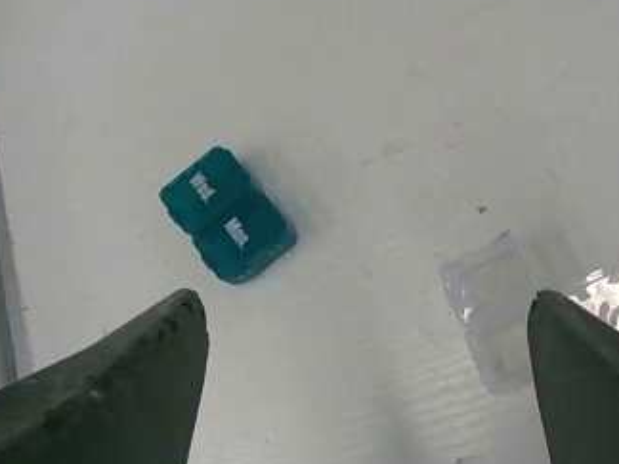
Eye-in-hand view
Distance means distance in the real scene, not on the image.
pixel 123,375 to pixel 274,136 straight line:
28.2 centimeters
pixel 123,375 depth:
10.3 centimeters
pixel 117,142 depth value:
39.9 centimeters
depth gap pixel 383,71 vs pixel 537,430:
6.2 centimeters
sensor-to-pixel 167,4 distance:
41.5 centimeters
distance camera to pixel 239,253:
34.0 centimeters
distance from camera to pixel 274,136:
37.7 centimeters
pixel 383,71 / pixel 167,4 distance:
13.1 centimeters
